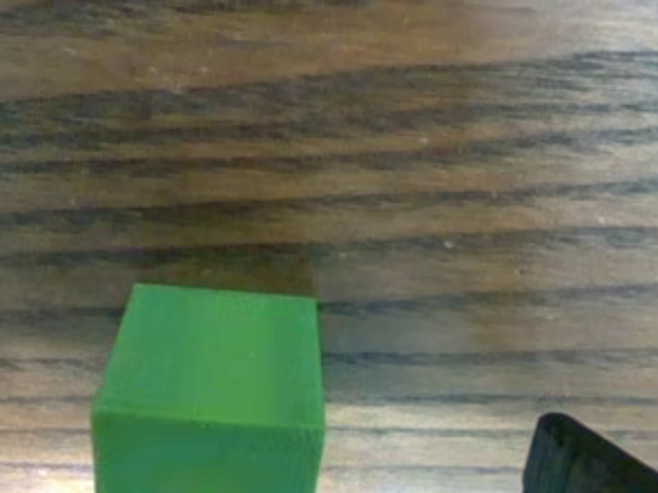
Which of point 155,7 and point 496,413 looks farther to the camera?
point 496,413

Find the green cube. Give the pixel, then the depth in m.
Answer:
(208, 431), 0.079 m

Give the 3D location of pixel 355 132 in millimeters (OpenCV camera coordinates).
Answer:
(3, -14, 93)

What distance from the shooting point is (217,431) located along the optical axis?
80mm

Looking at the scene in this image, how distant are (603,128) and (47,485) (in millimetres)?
99

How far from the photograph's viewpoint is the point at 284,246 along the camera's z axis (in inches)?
3.92

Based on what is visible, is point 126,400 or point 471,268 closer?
point 126,400

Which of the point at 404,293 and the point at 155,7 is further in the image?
the point at 404,293

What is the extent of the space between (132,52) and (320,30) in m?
0.023

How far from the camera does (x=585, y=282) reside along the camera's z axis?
0.105 meters

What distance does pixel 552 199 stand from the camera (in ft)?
0.325

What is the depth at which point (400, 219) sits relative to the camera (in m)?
0.099

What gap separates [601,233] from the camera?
10.2cm

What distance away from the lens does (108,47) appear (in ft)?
0.280

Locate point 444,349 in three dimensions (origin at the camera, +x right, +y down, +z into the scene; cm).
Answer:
(1.6, 1.5, 10.9)

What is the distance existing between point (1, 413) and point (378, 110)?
74 mm

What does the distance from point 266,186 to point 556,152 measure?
3.7 cm

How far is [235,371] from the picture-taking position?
0.087 metres
